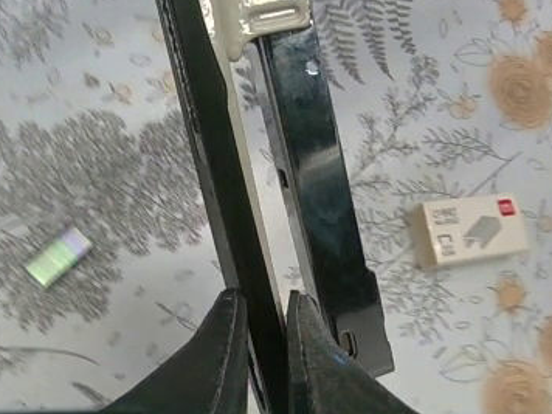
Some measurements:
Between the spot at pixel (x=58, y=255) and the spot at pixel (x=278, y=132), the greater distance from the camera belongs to the spot at pixel (x=58, y=255).
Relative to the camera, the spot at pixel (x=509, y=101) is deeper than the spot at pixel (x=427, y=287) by 5.0 cm.
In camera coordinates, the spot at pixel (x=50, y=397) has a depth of 22.6 cm.
